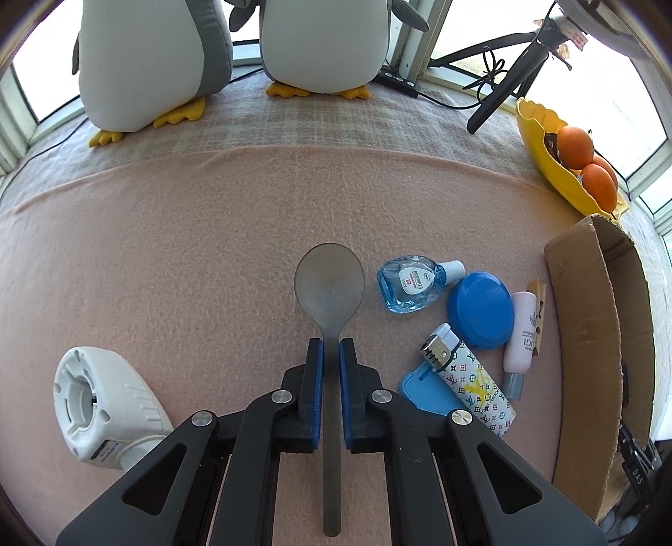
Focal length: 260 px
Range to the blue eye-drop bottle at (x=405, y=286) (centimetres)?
12.7 cm
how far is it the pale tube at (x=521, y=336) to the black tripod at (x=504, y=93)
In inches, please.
9.8 in
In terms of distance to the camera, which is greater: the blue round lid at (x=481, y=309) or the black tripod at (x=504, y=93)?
the black tripod
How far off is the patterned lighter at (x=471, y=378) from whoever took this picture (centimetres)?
11.6 cm
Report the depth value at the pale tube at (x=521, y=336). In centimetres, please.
12.6 cm
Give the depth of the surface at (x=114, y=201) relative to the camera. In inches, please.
5.7 in
